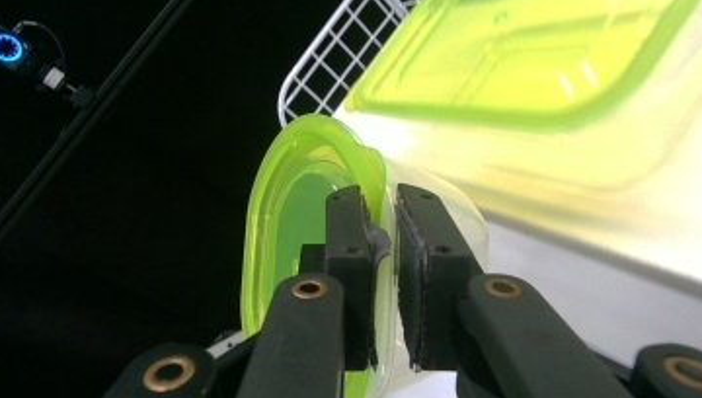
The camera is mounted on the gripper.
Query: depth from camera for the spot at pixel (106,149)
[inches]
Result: approx. 40.3 in
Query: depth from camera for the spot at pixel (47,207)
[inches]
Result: approx. 39.0 in
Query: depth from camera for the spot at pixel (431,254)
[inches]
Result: approx. 3.0 in
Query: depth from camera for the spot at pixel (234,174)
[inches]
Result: approx. 47.8 in
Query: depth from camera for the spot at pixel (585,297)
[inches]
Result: approx. 12.1 in
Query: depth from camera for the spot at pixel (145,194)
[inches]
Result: approx. 43.3 in
